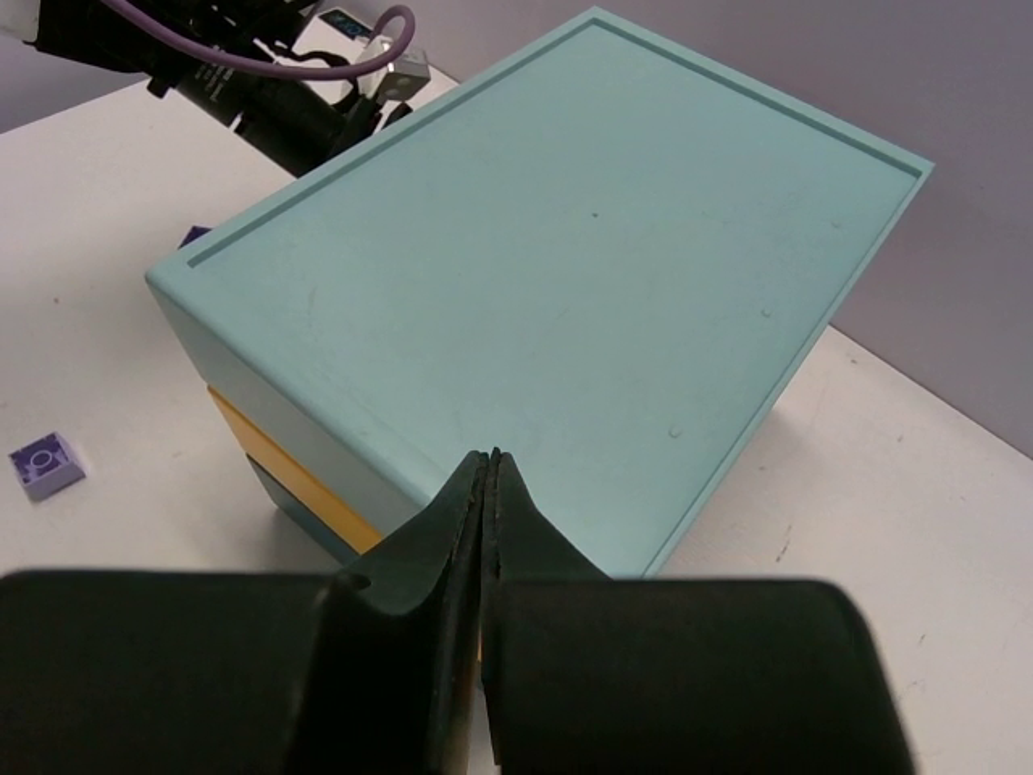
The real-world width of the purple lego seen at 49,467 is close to 39 millimetres.
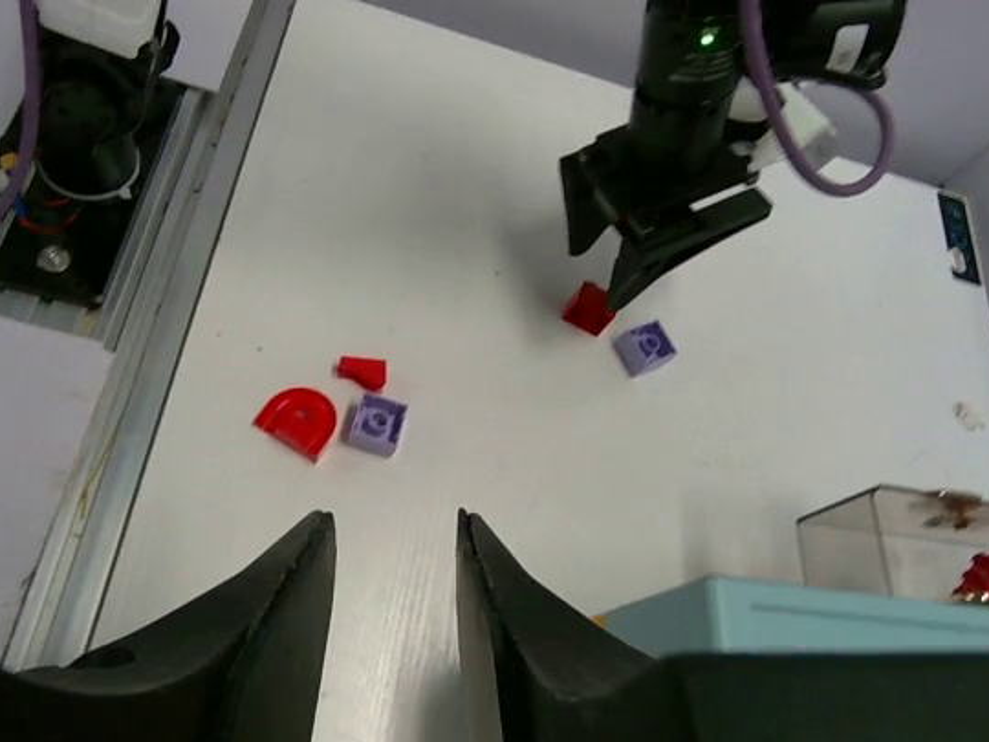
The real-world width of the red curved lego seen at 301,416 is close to 46 millimetres.
